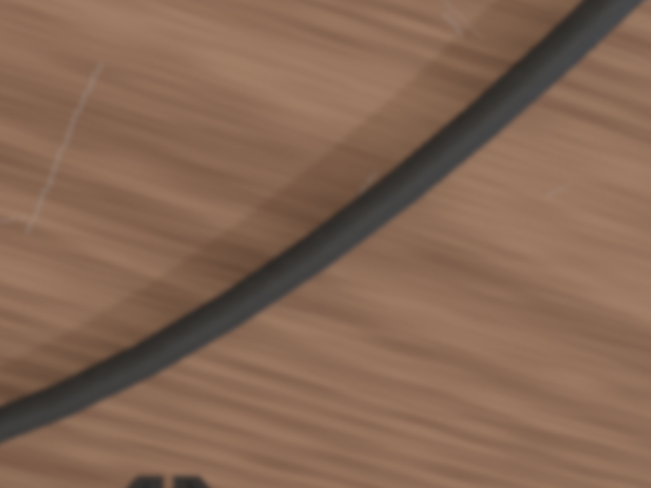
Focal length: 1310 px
Along the viewing direction, how far away is point (612, 58)? Reply in plain English. That's 21.6 centimeters.
Depth of point (67, 438) from the viewer? Reply in plain English. Roughly 24.1 centimeters.
Check which of point (101, 418) and point (41, 78) is farther from the camera. Reply in plain English. I'd go with point (101, 418).
Estimate how far from the lens point (372, 224) is. Reply in plain English. 21.8 centimeters from the camera.
Please report the distance between the lens and point (301, 29). Reply in plain English. It's about 20.7 centimeters away.
Could you estimate how far point (341, 298) is from the camera? Reply in plain English. The depth is 23.3 centimeters.
Q: distance between point (101, 418) and point (612, 58)? Reply in plain English. roughly 10.9 centimeters
